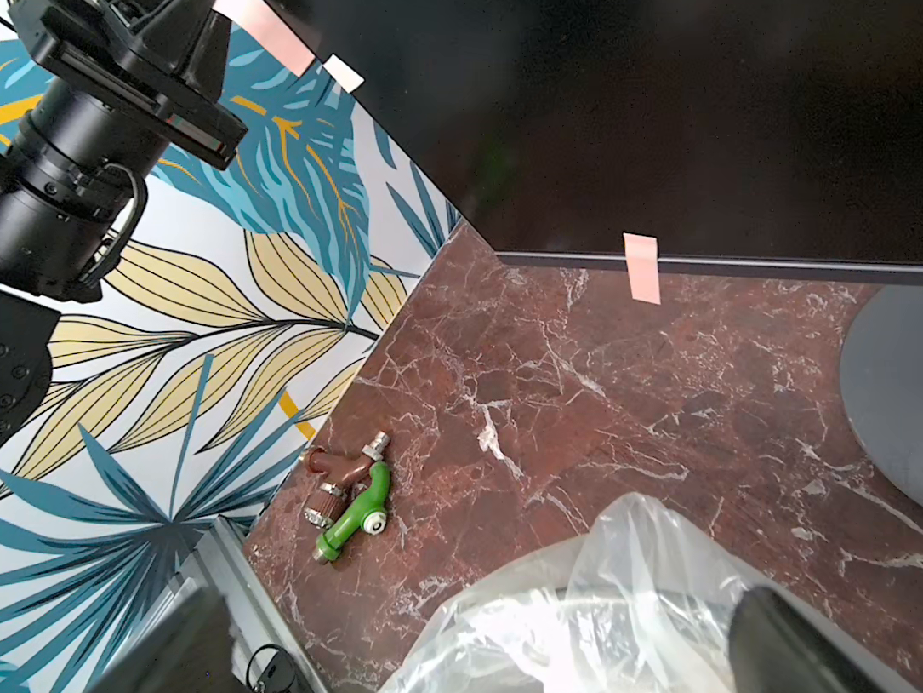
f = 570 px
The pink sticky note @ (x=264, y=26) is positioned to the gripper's left.
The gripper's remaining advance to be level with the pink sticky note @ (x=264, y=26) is 11 inches.
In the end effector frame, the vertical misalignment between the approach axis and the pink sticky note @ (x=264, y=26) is 3 inches up.
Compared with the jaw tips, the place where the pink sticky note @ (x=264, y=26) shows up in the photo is higher.
